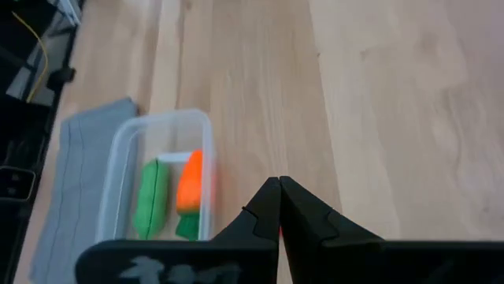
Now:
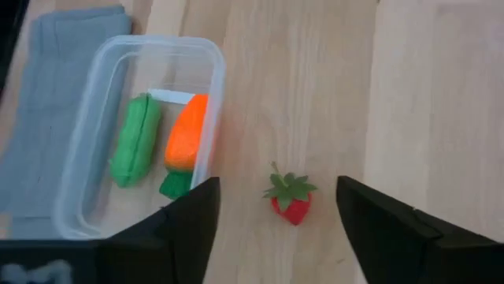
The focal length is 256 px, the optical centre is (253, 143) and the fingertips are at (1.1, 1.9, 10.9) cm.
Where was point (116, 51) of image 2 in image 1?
[128, 131]
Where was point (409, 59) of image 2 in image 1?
[351, 95]
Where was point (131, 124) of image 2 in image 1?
[146, 184]
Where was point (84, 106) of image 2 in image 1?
[110, 175]
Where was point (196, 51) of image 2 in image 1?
[189, 119]
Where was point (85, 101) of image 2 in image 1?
[110, 171]
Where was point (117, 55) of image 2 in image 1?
[130, 134]
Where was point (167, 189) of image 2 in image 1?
[182, 230]
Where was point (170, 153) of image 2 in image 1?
[180, 201]
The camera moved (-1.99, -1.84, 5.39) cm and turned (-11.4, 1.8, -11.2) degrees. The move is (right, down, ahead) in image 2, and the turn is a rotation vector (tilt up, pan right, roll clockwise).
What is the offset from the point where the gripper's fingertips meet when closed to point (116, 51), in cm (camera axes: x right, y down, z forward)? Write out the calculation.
Same point in image 1: (128, 131)
Lens distortion: small
Without the rotation = (128, 131) rotated by (11.4, -1.8, 11.2) degrees = (123, 52)
Parallax in x = 123 - 116 = 7 px, too small to triangulate
Depth ≈ 22.5 cm
Right of the camera ≈ -12.2 cm
Down from the camera ≈ -8.1 cm
Offset = (right, down, depth) - fingertips = (-12.2, -8.1, 22.5) - (1.1, 1.9, 10.9) = (-13.3, -10.0, 11.6) cm
Would the fingertips close on that exact spot? no
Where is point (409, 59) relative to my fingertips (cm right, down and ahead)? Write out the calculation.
Same point in image 1: (351, 95)
Lens distortion: small
Without the rotation = (351, 95) rotated by (11.4, -1.8, 11.2) degrees = (359, 61)
Parallax in x = 359 - 409 = -50 px
Pixels from centre = 359 - 253 = 106 px
Depth = (focal length · move right - pixels from centre · move ahead) / parallax = (256 · (-1.99) - 106 · 5.39) / (-50) = (-509.44 - 571.34) / (-50) = -1080.78 / (-50) = 21.6 cm
Right of the camera ≈ 13.3 cm
Down from the camera ≈ -7.2 cm
Offset = (right, down, depth) - fingertips = (13.3, -7.2, 21.6) - (1.1, 1.9, 10.9) = (12.2, -9.1, 10.7) cm
Would the fingertips close on that exact spot? no
